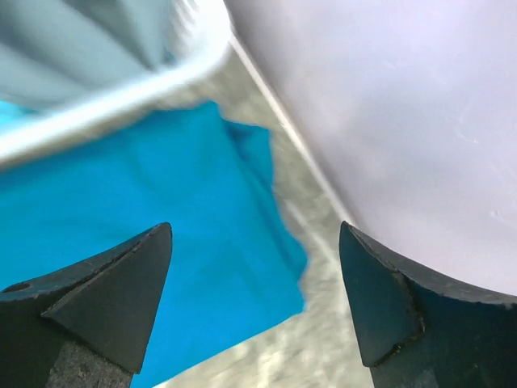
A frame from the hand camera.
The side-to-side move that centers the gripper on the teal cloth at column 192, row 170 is 6.0 cm to the left.
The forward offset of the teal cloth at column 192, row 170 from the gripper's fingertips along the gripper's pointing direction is 11.6 cm.
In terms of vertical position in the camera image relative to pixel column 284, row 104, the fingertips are further down.
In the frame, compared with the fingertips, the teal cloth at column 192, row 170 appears higher.
